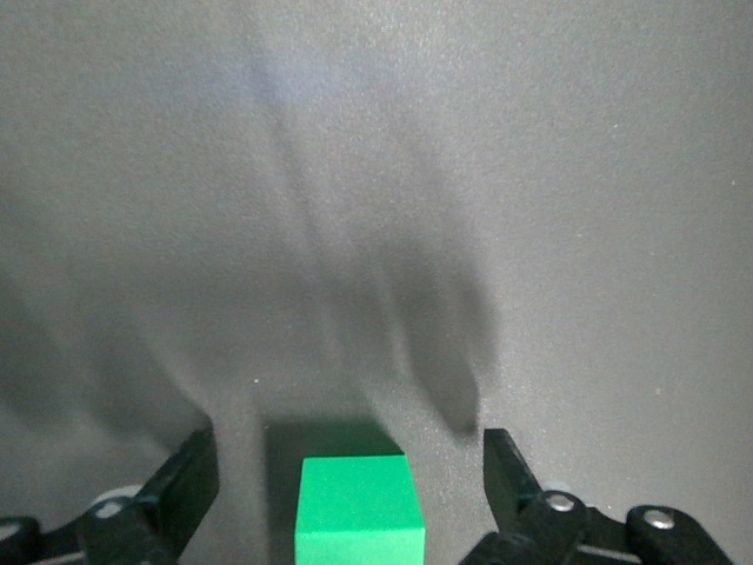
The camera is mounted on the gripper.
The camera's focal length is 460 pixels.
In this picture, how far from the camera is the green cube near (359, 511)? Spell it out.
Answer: five inches
